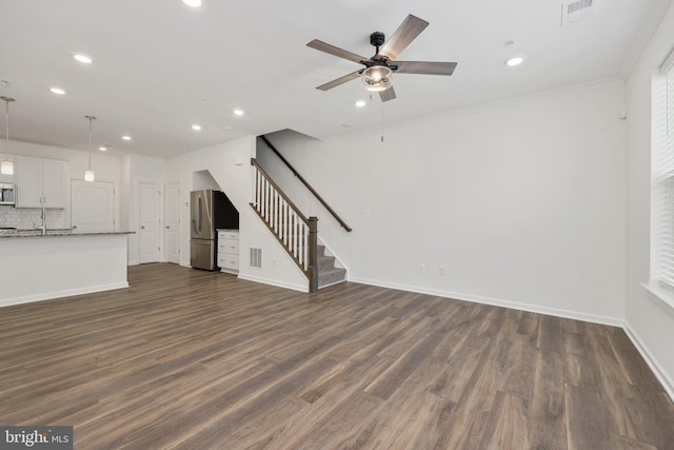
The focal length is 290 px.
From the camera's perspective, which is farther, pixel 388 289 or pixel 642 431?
pixel 388 289

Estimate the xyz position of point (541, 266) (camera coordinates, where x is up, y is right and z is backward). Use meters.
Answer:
(-0.54, 2.68, -3.84)

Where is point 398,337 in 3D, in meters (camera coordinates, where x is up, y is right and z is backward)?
(-1.17, 0.64, -3.05)

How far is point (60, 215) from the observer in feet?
22.1

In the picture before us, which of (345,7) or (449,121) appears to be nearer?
(345,7)

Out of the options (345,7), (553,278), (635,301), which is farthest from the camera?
(553,278)

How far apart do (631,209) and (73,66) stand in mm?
6192

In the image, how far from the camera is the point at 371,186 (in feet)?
17.7

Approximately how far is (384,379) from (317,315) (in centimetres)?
156

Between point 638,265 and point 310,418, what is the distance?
135 inches

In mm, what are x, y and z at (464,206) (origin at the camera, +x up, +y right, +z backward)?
(286, 1931, -4422)

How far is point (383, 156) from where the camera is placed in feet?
17.1

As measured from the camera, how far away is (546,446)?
1.62m

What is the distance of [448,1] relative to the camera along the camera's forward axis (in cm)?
220

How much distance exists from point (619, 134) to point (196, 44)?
466 cm

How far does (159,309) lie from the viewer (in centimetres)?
389

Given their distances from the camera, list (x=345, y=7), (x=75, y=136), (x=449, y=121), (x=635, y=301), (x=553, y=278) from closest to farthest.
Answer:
(x=345, y=7), (x=635, y=301), (x=553, y=278), (x=449, y=121), (x=75, y=136)

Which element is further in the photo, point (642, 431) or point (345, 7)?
point (345, 7)

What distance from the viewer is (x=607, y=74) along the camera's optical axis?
3283mm

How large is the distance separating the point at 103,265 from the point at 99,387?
361 cm

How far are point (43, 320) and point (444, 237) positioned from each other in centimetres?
534

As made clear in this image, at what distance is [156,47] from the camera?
2809 mm

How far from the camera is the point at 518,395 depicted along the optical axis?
2.08 meters
